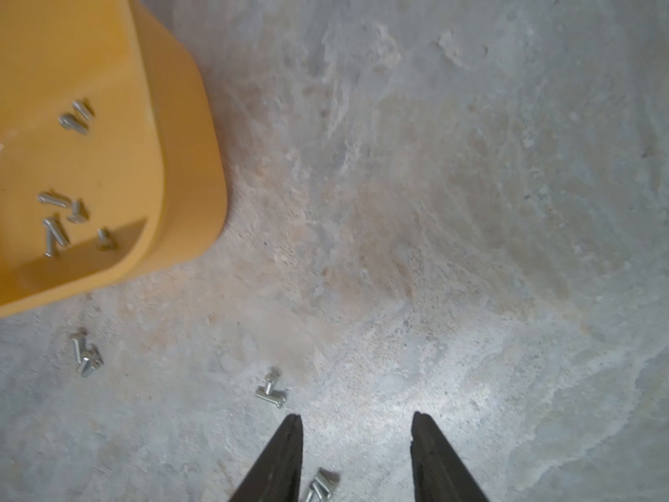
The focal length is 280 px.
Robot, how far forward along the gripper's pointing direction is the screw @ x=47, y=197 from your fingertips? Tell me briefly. Still 16.8 cm.
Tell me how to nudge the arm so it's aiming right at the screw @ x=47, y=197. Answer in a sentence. It needs 25.8 cm left and 3.1 cm up.
